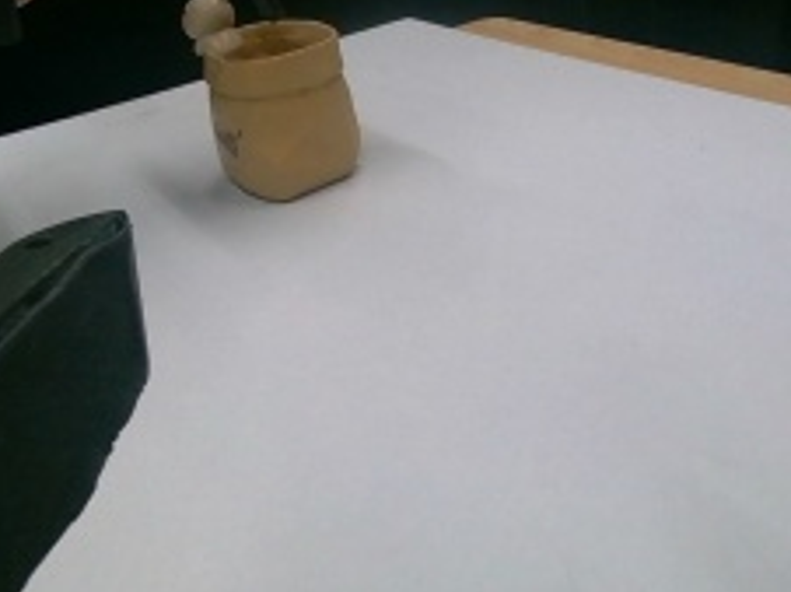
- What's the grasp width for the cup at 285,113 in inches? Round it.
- 3 inches
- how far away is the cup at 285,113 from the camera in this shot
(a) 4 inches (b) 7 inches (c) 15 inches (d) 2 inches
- c
